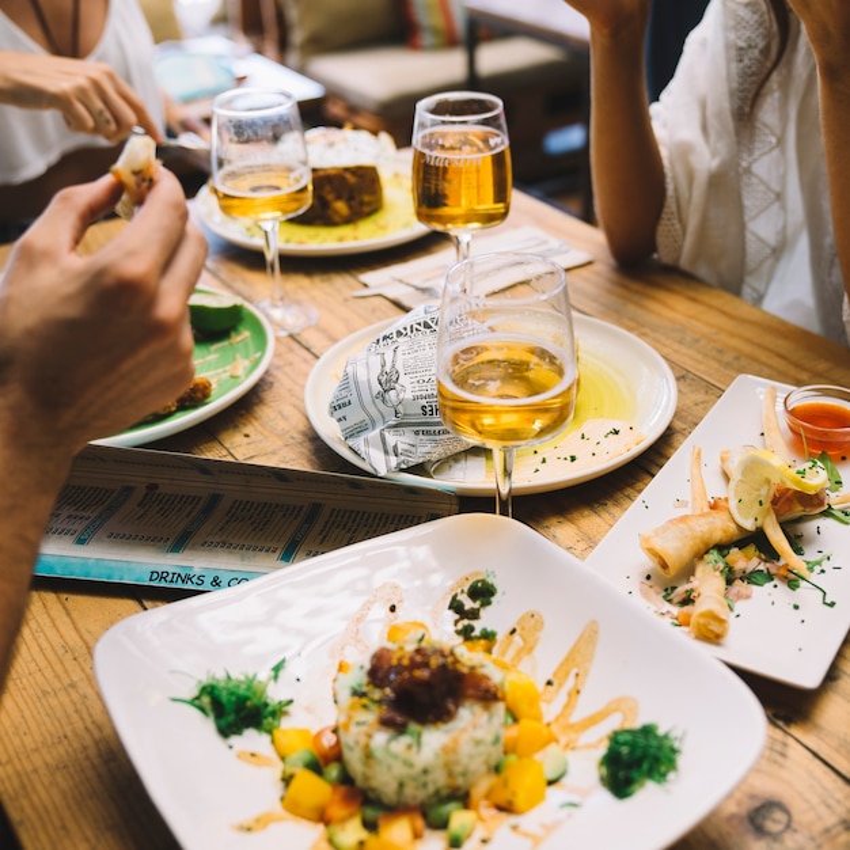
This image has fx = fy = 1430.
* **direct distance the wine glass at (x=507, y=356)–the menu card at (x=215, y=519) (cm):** 22.3
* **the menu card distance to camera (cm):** 92.2
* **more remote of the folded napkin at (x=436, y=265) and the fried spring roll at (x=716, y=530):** folded napkin
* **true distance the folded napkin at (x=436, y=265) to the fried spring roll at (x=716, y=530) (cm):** 50.4
